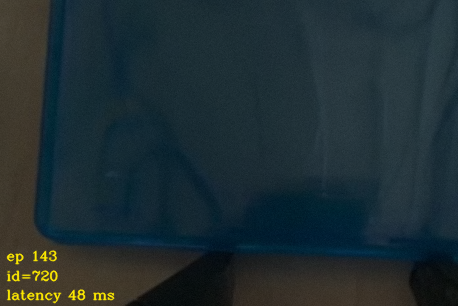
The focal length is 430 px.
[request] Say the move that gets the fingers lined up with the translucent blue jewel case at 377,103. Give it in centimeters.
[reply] right by 1.5 / up by 4.1
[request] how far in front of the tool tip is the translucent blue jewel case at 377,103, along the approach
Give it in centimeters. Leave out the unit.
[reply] 2.6
